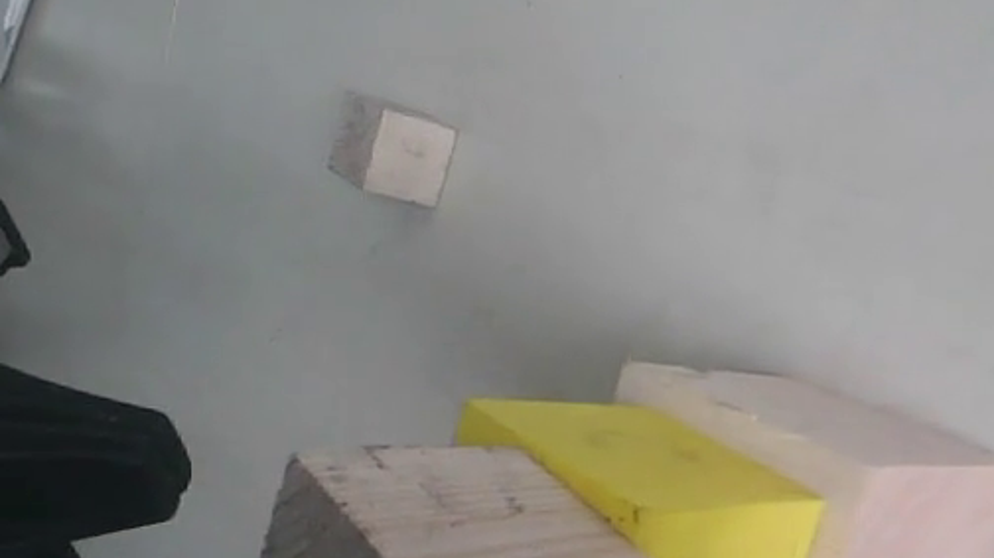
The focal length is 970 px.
Query: Before I pick it up, is the smallest pale cube wider than 1 inch?
Result: Yes
